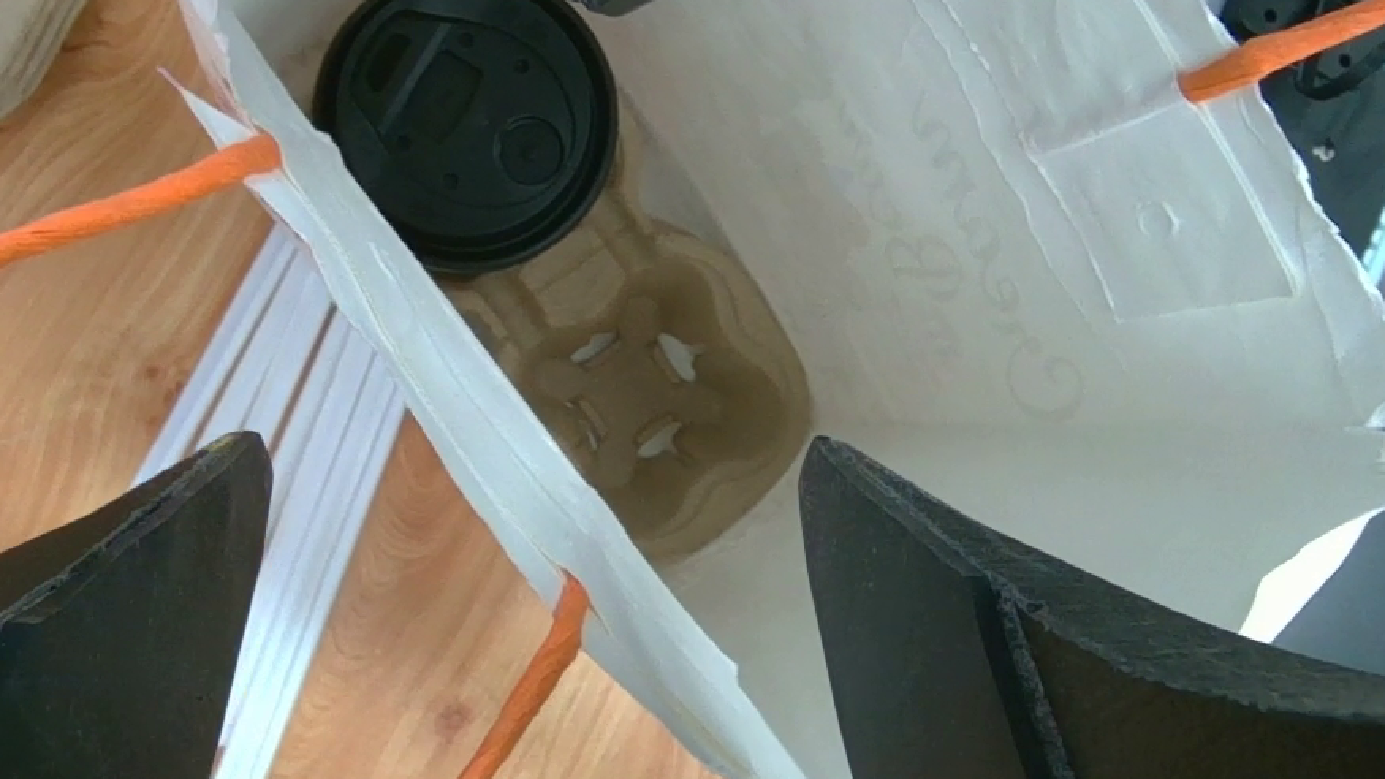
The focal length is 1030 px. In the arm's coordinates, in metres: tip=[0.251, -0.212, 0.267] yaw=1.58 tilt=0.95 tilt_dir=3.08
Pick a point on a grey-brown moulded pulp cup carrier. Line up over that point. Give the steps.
Grey-brown moulded pulp cup carrier: pixel (667, 391)
Where the gripper would land: (478, 435)
Gap right in the image ≈ 0.071 m
Gap up in the image ≈ 0.017 m
Image right, in the arm's axes = (cos(yaw), sin(yaw)) = (cos(1.58), sin(1.58)) = (-0.009, 1.000)
Image up, in the arm's axes = (-sin(yaw), cos(yaw)) = (-1.000, -0.009)
Move = gap right · image right + gap up · image up = 0.071 · (-0.009, 1.000) + 0.017 · (-1.000, -0.009) = (-0.018, 0.071) m
Goal = tip + move = (0.251, -0.212) + (-0.018, 0.071) = (0.233, -0.141) m
Distance to move = √((-0.018)² + 0.071²) = 0.073 m
Lined up before the move (within 0.02 m)? 0.073 ≥ 0.02, so no
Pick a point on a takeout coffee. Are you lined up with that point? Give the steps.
Takeout coffee: pixel (466, 113)
Where the gripper would land: (478, 435)
Gap right in the image ≈ -0.009 m
Gap up in the image ≈ 0.093 m
Image right, in the arm's axes = (cos(yaw), sin(yaw)) = (cos(1.58), sin(1.58)) = (-0.009, 1.000)
Image up, in the arm's axes = (-sin(yaw), cos(yaw)) = (-1.000, -0.009)
Move = gap right · image right + gap up · image up = -0.009 · (-0.009, 1.000) + 0.093 · (-1.000, -0.009) = (-0.093, -0.010) m
Goal = tip + move = (0.251, -0.212) + (-0.093, -0.010) = (0.158, -0.222) m
Distance to move = √((-0.093)² + (-0.010)²) = 0.094 m
Lined up (within 0.02 m)? 0.094 ≥ 0.02, so no
